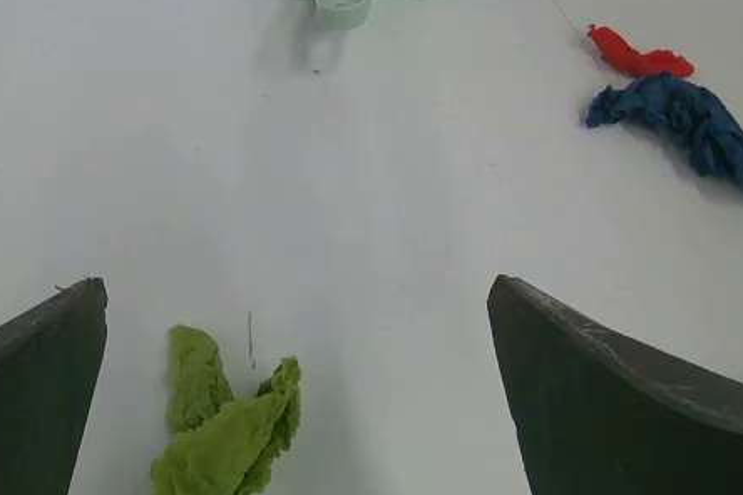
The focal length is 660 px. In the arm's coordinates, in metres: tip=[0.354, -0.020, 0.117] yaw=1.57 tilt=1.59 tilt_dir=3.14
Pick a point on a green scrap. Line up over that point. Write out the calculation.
Green scrap: at (218, 442)
Spot straight below the gripper: (343, 455)
Gap right in the picture ≈ -0.035 m
Gap up in the picture ≈ -0.007 m
Picture right, in the arm's axes = (cos(yaw), sin(yaw)) = (cos(1.57), sin(1.57)) = (0.001, 1.000)
Picture up, in the arm's axes = (-sin(yaw), cos(yaw)) = (-1.000, 0.001)
Move = gap right × picture right + gap up × picture up = -0.035 × (0.001, 1.000) + (-0.007) × (-1.000, 0.001) = (0.007, -0.035) m
New position = tip + move = (0.354, -0.020) + (0.007, -0.035) = (0.361, -0.055) m
Distance to move = √(0.007² + (-0.035)²) = 0.036 m
Lined up to begin with (within 0.02 m)? 0.036 ≥ 0.02, so no
